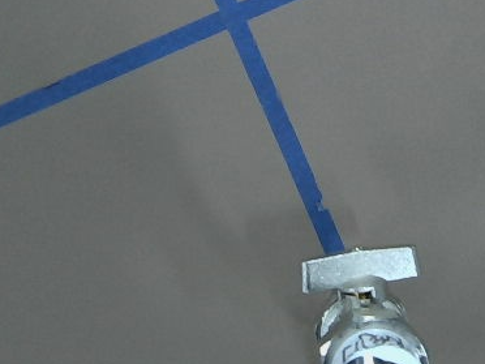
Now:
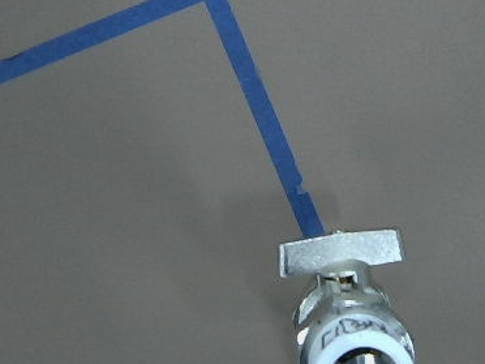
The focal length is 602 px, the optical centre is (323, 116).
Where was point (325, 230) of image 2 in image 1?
[344, 246]
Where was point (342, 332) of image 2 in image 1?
[361, 346]
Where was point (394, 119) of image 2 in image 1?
[409, 138]
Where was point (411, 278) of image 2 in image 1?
[427, 289]
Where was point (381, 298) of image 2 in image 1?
[398, 312]
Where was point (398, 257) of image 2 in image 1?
[413, 273]
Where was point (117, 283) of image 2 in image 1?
[151, 296]
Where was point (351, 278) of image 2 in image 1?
[369, 293]
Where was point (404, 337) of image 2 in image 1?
[420, 350]
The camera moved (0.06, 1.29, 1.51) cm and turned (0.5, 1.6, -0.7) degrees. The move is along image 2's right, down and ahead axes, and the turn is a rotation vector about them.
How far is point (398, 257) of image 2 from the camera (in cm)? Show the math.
In image 1: (413, 273)
Lens distortion: small
With the camera's turn undone = (413, 273) rotated by (-0.5, -1.6, 0.7) degrees = (394, 279)
Parallax in y = 279 - 257 = 22 px
Pixels from centre = 279 - 116 = 163 px
Depth = (focal length × move down - pixels from centre × move ahead) / parallax = (602 × 1.29 - 163 × 1.51) / 22 = (776.58 - 246.13) / 22 = 530.45 / 22 = 24.1 cm
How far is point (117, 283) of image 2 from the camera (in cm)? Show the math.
In image 1: (151, 296)
Lens distortion: small
With the camera's turn undone = (151, 296) rotated by (-0.5, -1.6, 0.7) degrees = (130, 301)
Parallax in y = 301 - 283 = 18 px
Pixels from centre = 301 - 116 = 185 px
Depth = (focal length × move down - pixels from centre × move ahead) / parallax = (602 × 1.29 - 185 × 1.51) / 18 = (776.58 - 279.35) / 18 = 497.23 / 18 = 27.6 cm
